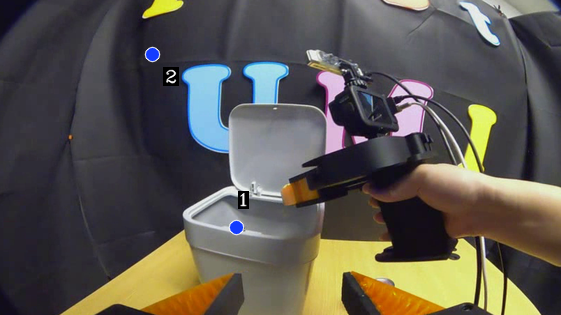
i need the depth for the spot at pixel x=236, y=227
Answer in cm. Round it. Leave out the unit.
47

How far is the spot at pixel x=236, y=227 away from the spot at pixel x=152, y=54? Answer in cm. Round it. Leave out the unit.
70

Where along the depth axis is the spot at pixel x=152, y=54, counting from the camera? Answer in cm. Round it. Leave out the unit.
61

